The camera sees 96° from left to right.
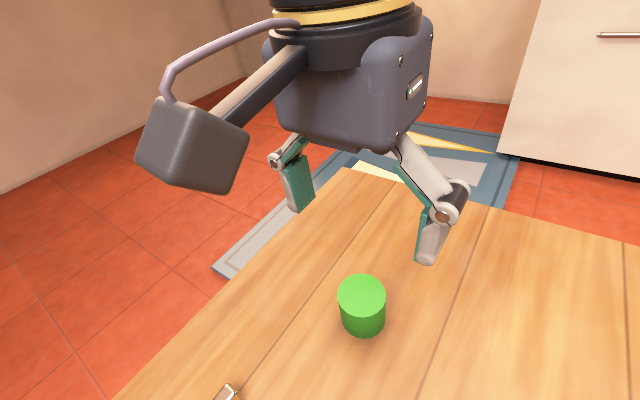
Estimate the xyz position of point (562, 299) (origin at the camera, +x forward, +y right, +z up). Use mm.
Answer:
(297, 250, -103)

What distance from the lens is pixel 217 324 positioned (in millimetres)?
329

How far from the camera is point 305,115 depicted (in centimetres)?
14.7

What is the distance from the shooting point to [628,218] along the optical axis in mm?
1264

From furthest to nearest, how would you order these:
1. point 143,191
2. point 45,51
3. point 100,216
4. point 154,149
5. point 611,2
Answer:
point 45,51 > point 143,191 > point 100,216 > point 611,2 > point 154,149

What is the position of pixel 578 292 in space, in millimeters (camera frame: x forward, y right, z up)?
(300, 270, -97)

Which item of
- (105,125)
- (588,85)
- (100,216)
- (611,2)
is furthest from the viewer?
(105,125)

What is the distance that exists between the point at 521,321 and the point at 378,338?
0.143m

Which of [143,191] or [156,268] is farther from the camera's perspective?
[143,191]

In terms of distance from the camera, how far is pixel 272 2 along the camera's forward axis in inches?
4.59

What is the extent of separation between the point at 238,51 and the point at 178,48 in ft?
2.440

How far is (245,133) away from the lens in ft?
0.312

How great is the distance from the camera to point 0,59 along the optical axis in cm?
201.8

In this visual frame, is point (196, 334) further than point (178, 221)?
No

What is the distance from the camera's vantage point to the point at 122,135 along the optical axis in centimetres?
276.9

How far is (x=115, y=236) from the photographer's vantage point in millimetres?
1652

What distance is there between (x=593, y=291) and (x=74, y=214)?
2.459 meters

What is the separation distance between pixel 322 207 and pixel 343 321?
196 mm

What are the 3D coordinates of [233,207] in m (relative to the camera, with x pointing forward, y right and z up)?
(1.703, -0.512, -0.044)

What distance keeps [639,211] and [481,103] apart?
127.6cm

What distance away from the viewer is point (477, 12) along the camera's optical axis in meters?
1.963

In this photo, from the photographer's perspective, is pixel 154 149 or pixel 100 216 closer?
pixel 154 149

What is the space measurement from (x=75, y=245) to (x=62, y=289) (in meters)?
0.325
